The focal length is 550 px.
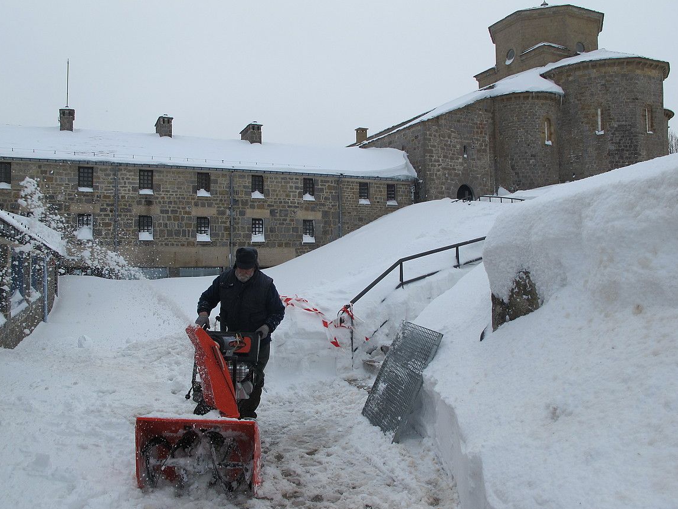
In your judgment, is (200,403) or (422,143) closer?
(200,403)

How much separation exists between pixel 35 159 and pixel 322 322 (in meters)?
17.1

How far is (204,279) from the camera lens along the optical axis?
67.5ft

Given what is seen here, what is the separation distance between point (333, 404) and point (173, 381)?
2.25 meters

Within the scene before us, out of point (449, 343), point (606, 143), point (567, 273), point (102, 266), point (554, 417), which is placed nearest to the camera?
point (554, 417)

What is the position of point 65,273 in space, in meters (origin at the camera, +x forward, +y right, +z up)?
(20.04, -10.00, -0.70)

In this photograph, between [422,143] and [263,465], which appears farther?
[422,143]

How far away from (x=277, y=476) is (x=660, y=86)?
1155 inches

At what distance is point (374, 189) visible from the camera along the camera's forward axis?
25.2m

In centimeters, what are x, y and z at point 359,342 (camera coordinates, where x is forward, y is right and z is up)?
(913, 34, -146)

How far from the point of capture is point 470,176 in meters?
26.5

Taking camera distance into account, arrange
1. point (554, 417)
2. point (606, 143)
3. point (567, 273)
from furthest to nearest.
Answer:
point (606, 143)
point (567, 273)
point (554, 417)

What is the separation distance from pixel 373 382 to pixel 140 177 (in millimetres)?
17447

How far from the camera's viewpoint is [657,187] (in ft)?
12.3

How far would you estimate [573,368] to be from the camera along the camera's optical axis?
3.84m

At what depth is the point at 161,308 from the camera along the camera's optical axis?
15.6 metres

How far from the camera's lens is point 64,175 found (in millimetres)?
21216

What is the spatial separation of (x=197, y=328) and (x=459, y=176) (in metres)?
23.2

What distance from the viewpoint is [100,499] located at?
3.99m

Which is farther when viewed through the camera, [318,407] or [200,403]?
[318,407]

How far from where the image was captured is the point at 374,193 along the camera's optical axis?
25.2m

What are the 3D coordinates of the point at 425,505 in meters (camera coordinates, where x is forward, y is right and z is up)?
(4.22, 0.67, -1.93)

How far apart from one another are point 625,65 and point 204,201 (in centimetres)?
2067
